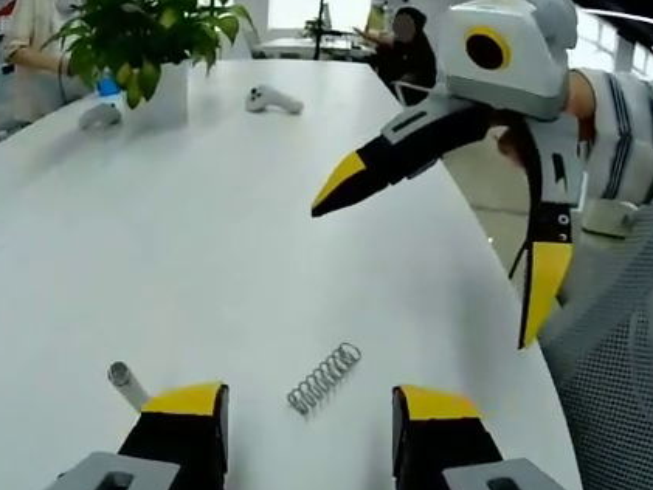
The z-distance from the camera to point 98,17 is 36 cm.
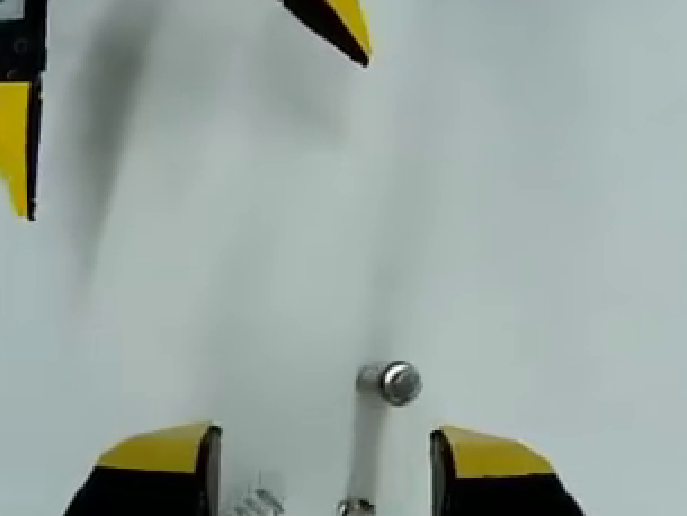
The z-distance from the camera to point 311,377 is 20 cm.
